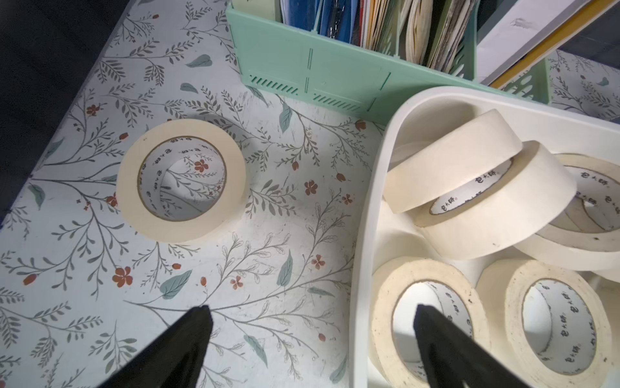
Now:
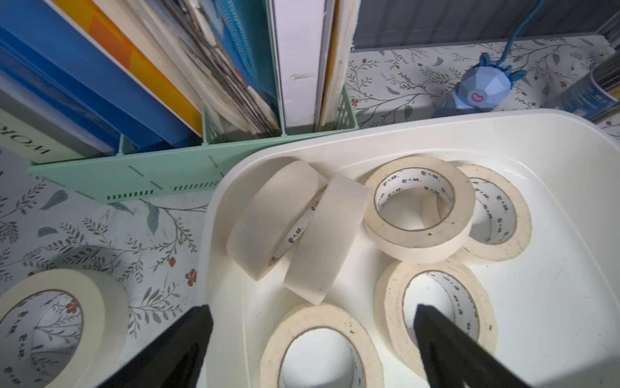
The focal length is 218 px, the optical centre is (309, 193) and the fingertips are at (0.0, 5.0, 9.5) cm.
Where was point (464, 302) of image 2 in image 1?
[576, 326]
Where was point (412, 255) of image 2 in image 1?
[558, 256]
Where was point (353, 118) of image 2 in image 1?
[543, 95]
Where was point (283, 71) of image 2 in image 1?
[511, 11]
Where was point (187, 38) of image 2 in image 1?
out of view
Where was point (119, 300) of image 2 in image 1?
[248, 177]
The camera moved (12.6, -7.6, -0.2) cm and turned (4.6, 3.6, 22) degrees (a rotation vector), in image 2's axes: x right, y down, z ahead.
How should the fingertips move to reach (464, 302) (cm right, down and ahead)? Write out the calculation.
Match in image 1: (576, 326)
Lens distortion: small
Corrected for the turn = (576, 326) rotated by (-4.6, -3.6, -22) degrees = (583, 234)
Parallax in x = 583 - 464 = 119 px
Pixels from centre = 583 - 309 = 274 px
Depth = (focal length · move right - pixels from centre · move ahead) / parallax = (218 · 12.6 - 274 · (-0.2)) / 119 = (2746.8 - (-54.8)) / 119 = 2801.6 / 119 = 23.5 cm
Right of the camera ≈ 16.7 cm
Down from the camera ≈ 11.1 cm
Offset = (right, down, depth) - fingertips = (16.7, 11.1, 23.5) - (0.0, 5.0, 9.5) = (16.7, 6.1, 14.0) cm
If I closed now, would that point be between the fingertips? no
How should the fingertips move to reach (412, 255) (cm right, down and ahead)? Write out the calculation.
Match in image 1: (558, 256)
Lens distortion: small
Corrected for the turn = (558, 256) rotated by (-4.6, -3.6, -22) degrees = (539, 179)
Parallax in x = 539 - 412 = 127 px
Pixels from centre = 539 - 309 = 230 px
Depth = (focal length · move right - pixels from centre · move ahead) / parallax = (218 · 12.6 - 230 · (-0.2)) / 127 = (2746.8 - (-46)) / 127 = 2792.8 / 127 = 22.0 cm
Right of the camera ≈ 10.4 cm
Down from the camera ≈ 5.9 cm
Offset = (right, down, depth) - fingertips = (10.4, 5.9, 22.0) - (0.0, 5.0, 9.5) = (10.4, 0.9, 12.5) cm
If I closed now, would that point be between the fingertips? no
